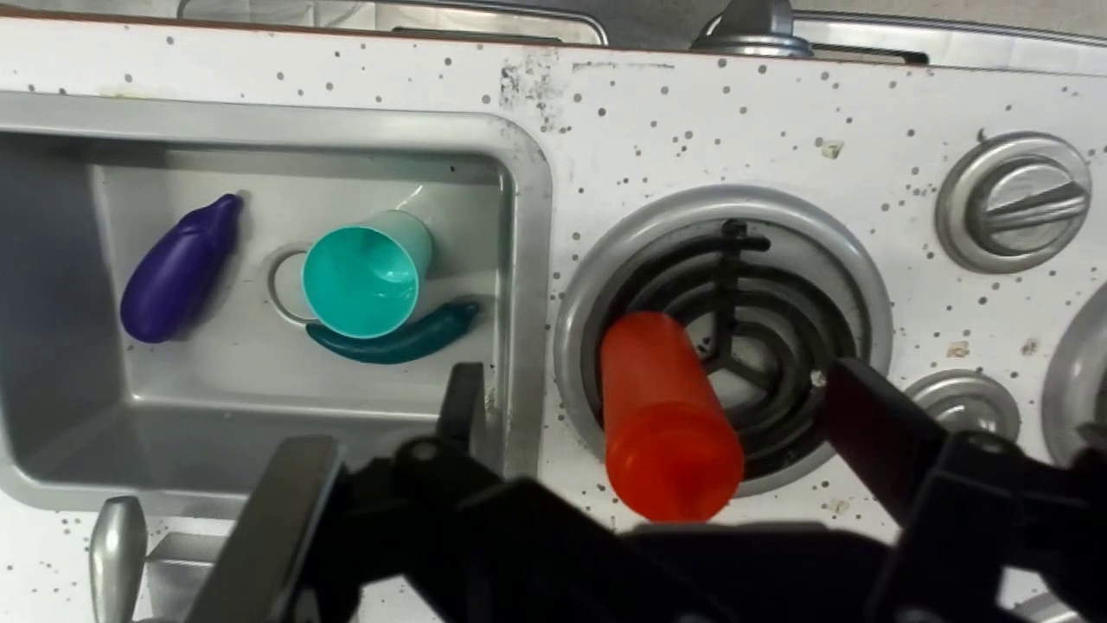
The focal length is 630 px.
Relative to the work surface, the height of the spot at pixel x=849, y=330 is 1.6 cm.
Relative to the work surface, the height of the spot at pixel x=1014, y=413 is 0.0 cm.
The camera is 24.7 cm above the work surface.
